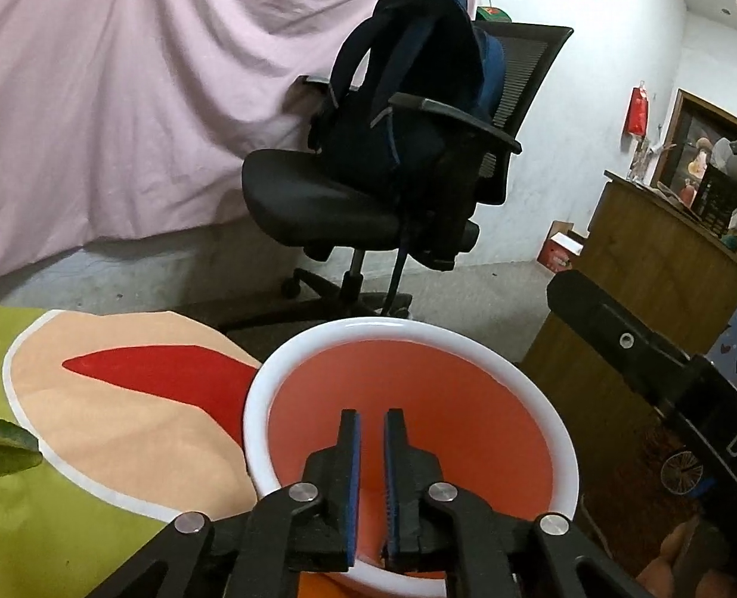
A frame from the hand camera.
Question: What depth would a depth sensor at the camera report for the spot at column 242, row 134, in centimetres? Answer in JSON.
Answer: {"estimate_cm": 84.7}

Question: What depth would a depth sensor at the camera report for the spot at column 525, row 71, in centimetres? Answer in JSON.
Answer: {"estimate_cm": 56.6}

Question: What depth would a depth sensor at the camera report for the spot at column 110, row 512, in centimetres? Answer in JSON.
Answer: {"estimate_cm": 11.8}

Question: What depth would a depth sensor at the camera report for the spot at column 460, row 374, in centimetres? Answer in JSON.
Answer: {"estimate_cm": 37.7}

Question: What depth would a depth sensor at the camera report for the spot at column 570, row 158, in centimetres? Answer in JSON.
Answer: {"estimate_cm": 183.3}

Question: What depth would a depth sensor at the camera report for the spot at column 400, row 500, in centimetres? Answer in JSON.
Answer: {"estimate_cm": 7.4}

